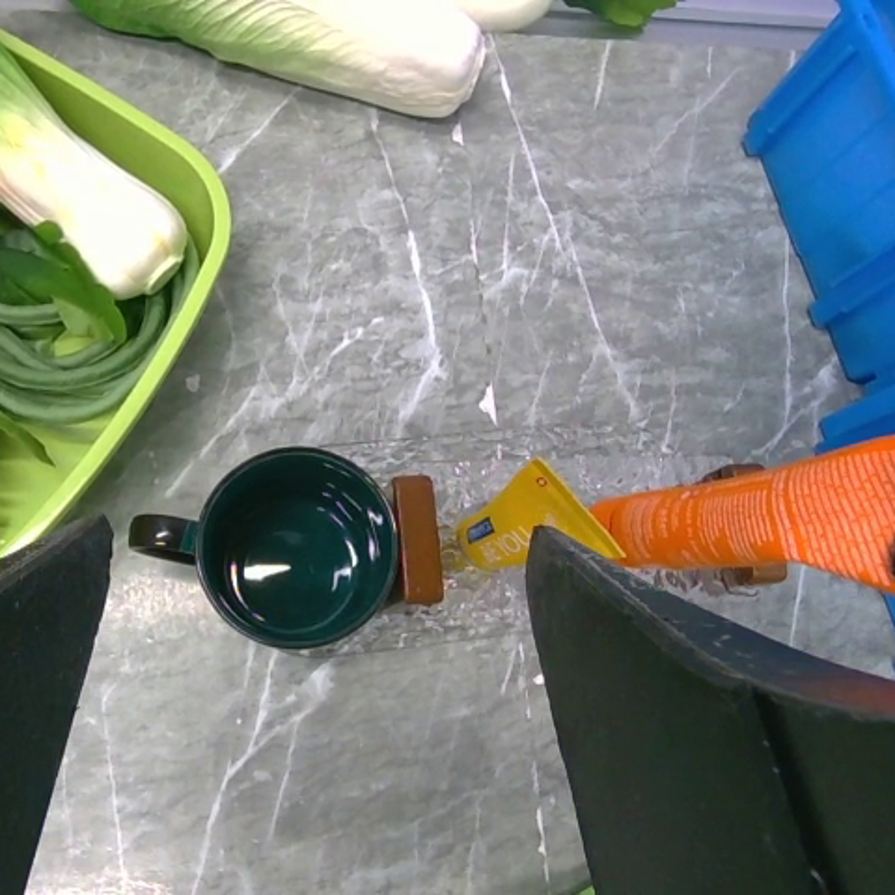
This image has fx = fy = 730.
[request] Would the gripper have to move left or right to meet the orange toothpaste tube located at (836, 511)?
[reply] Right, that's it.
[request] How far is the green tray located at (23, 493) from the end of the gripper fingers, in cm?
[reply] The green tray located at (23, 493) is 29.5cm away.
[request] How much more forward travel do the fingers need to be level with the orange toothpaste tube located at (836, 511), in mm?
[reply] 32mm from the fingertips.
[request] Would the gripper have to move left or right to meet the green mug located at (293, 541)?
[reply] Hmm, left.
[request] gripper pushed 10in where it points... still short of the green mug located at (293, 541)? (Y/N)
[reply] N.
